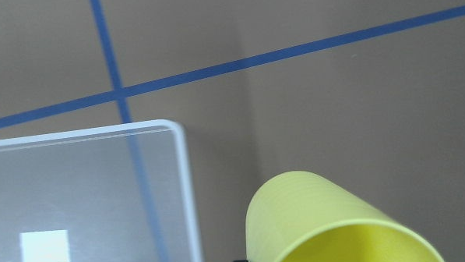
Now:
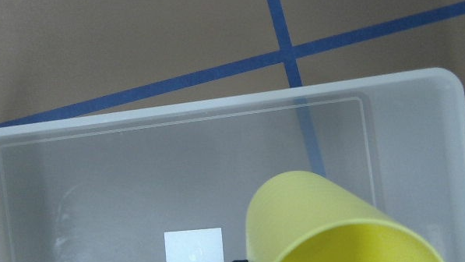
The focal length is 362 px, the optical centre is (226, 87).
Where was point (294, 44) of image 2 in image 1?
[124, 86]
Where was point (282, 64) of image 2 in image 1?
[115, 102]
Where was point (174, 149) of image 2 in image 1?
[26, 168]
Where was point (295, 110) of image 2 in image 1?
[123, 138]
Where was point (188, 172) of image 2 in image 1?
[37, 187]
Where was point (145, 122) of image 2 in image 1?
[3, 147]
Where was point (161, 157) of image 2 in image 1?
[16, 175]
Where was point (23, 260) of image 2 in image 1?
out of view
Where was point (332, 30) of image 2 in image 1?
[154, 75]
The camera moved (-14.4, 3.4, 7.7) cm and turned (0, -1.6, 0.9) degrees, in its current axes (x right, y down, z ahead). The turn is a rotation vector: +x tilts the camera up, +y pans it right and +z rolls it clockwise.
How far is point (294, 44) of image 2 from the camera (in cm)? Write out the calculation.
Match in image 1: (124, 86)
Lens distortion: small
Corrected for the turn = (124, 86) rotated by (0, 1.6, -0.9) degrees = (135, 88)
Shift in x = 135 − 294 = -159 px
Pixels from centre = 135 − 226 = -91 px
Depth = (focal length × move right − pixels from centre × move ahead) ÷ shift = (362 × (-14.4) − (-91) × 7.7) ÷ (-159) = (-5212.8 − (-700.7)) ÷ (-159) = -4512.1 ÷ (-159) = 28.4 cm
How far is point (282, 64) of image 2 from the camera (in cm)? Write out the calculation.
Match in image 1: (115, 102)
Lens distortion: small
Corrected for the turn = (115, 102) rotated by (0, 1.6, -0.9) degrees = (126, 104)
Shift in x = 126 − 282 = -156 px
Pixels from centre = 126 − 226 = -100 px
Depth = (focal length × move right − pixels from centre × move ahead) ÷ shift = (362 × (-14.4) − (-100) × 7.7) ÷ (-156) = (-5212.8 − (-770)) ÷ (-156) = -4442.8 ÷ (-156) = 28.5 cm
